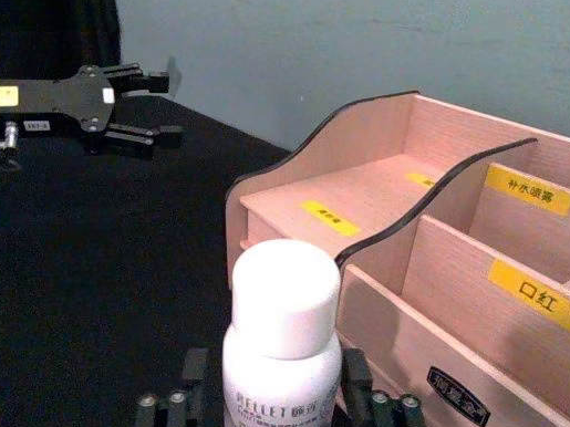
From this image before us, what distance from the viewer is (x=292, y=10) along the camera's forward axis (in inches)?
21.47

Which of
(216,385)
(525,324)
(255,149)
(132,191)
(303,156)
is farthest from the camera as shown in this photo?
(255,149)

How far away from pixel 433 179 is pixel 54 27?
2.711ft

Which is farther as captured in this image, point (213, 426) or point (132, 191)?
point (132, 191)

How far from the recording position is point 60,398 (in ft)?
0.834

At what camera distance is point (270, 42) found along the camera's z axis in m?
0.592

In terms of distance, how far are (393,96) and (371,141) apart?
3.9cm

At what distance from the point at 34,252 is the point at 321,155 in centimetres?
27.2

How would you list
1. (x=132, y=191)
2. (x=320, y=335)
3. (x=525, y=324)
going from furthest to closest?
(x=132, y=191) > (x=525, y=324) > (x=320, y=335)

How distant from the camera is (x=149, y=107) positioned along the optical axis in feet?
2.592

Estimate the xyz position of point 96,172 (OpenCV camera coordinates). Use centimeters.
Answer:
(-23.9, -5.3, 54.0)

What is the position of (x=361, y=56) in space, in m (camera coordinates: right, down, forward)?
(0.084, -0.174, 0.495)

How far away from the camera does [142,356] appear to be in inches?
11.32

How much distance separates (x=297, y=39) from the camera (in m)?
0.555

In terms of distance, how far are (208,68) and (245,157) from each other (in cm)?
21.1

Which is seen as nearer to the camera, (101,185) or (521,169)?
(521,169)

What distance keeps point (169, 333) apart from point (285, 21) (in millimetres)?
424

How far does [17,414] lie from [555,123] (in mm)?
449

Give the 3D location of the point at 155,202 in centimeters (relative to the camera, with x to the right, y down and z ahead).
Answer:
(-14.3, -1.2, 47.5)

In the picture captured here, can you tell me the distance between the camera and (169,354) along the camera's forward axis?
291mm

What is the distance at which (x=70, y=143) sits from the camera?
0.621 m

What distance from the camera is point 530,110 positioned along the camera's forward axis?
0.386 metres

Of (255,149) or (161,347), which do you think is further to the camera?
(255,149)
